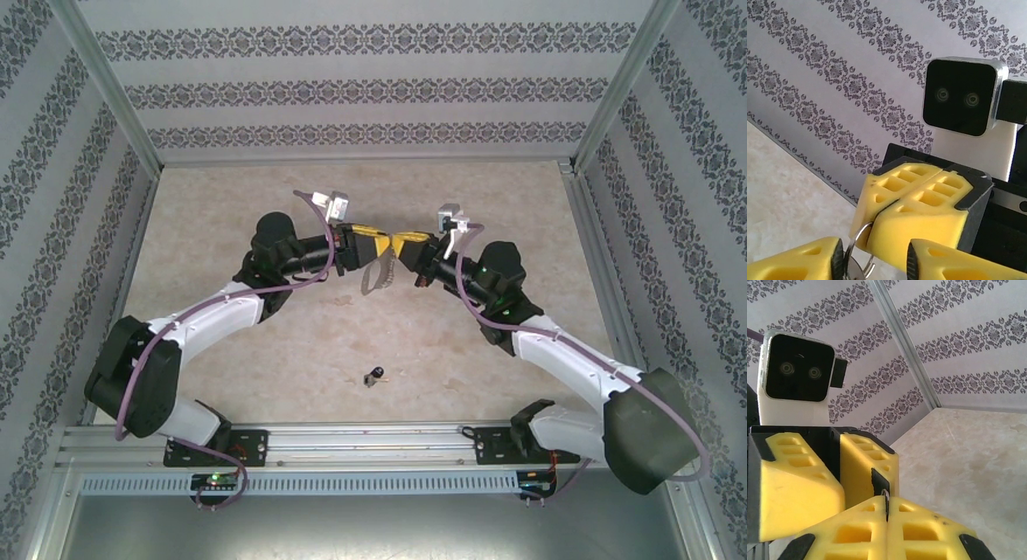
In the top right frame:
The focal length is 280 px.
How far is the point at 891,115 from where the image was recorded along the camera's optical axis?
26.64 inches

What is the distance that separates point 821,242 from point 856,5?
0.637 meters

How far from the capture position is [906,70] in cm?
64.6

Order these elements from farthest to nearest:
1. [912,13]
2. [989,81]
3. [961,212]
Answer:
[912,13] → [989,81] → [961,212]

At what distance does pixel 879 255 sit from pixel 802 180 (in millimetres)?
527

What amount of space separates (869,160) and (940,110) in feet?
1.808

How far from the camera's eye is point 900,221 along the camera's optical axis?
0.333 ft

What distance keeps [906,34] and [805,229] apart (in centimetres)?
46.0

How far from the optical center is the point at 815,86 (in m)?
0.684

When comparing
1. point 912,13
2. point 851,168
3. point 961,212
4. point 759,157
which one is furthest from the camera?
point 851,168

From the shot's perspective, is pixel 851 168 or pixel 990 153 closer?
pixel 990 153

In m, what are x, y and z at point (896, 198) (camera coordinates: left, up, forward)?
(-0.004, -0.025, 0.115)

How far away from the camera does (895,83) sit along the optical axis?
657mm

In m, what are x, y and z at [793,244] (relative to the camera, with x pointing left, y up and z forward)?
(0.154, -0.173, 0.441)

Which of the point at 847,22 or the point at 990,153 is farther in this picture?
the point at 847,22

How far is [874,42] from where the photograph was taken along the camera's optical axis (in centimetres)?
63.9

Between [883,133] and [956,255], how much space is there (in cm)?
61.7

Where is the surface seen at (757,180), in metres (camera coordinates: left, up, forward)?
(0.242, -0.076, 0.499)

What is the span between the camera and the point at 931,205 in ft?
0.367

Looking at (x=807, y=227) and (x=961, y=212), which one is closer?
(x=961, y=212)

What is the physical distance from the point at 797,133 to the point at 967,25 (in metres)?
0.481

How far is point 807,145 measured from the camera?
72.7 centimetres

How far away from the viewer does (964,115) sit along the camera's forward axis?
6.52 inches
